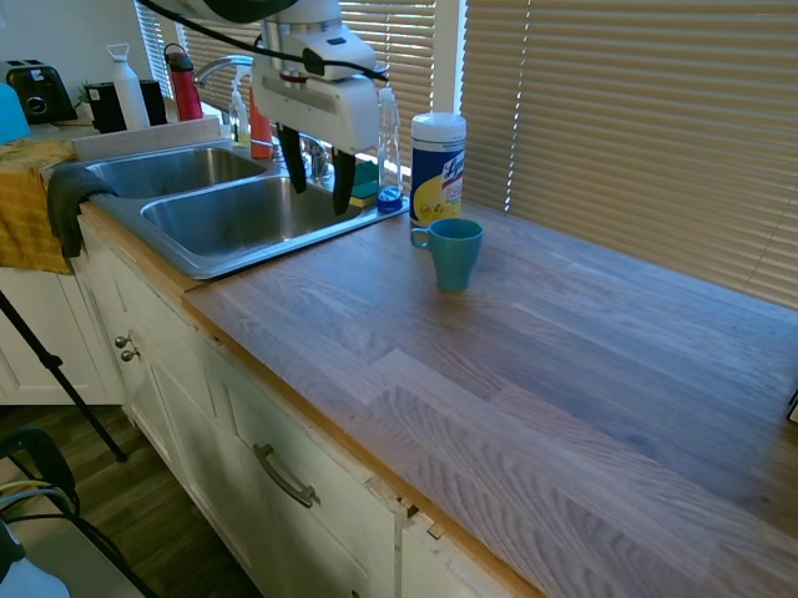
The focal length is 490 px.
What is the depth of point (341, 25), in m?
0.515
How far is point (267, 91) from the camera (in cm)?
60.7
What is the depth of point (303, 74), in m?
0.531
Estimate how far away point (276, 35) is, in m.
0.503
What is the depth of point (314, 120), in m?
0.562
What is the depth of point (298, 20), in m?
0.490
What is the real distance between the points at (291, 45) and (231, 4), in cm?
8.8
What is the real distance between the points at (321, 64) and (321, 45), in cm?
1.8
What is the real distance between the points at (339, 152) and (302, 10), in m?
0.145
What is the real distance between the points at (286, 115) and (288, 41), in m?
0.111
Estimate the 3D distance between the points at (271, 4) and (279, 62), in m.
0.086
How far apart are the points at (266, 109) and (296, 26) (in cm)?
15.3
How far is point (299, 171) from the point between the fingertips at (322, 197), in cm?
4.8
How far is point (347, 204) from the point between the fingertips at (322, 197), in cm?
4.9
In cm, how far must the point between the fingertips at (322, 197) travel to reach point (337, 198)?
5.2
